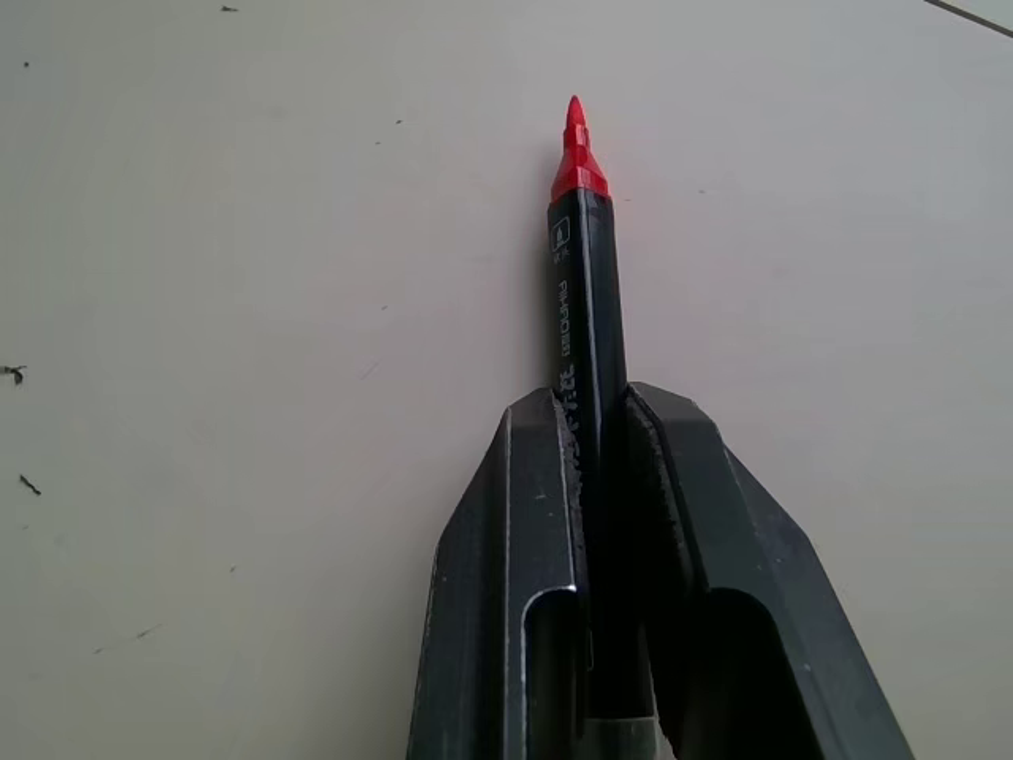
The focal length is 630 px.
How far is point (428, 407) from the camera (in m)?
0.107
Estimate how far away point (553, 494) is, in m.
0.067
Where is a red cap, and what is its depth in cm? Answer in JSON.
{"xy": [578, 167], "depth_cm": 10.8}
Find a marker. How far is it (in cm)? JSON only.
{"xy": [589, 383], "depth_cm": 9.6}
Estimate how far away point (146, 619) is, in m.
0.093
